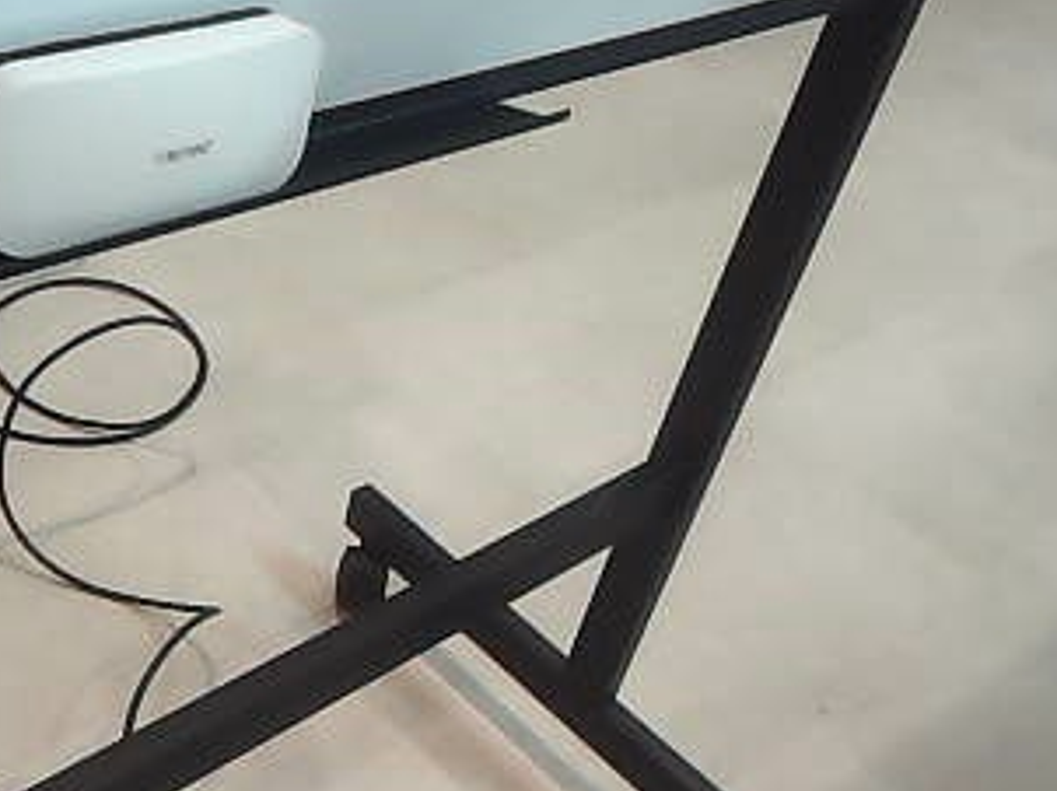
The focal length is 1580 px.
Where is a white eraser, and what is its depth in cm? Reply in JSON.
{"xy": [141, 131], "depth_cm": 49.7}
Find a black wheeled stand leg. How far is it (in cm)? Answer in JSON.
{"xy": [589, 712], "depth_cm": 119.4}
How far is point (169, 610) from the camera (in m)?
1.334
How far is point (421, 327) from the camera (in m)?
1.731
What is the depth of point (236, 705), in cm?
81.5
